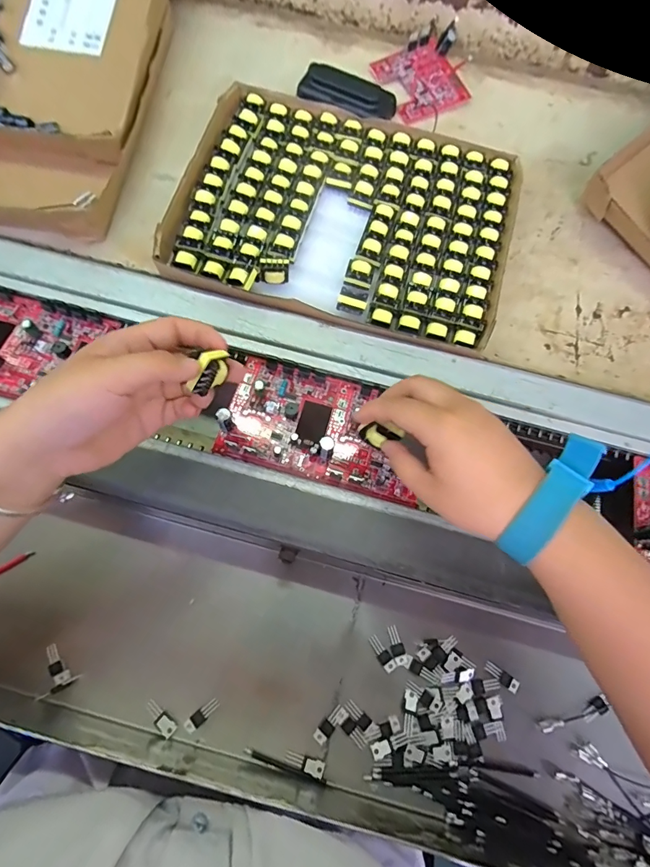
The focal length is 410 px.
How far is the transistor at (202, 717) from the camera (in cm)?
30.5
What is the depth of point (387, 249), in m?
0.374
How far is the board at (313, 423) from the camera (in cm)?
33.8
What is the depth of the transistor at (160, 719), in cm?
30.2
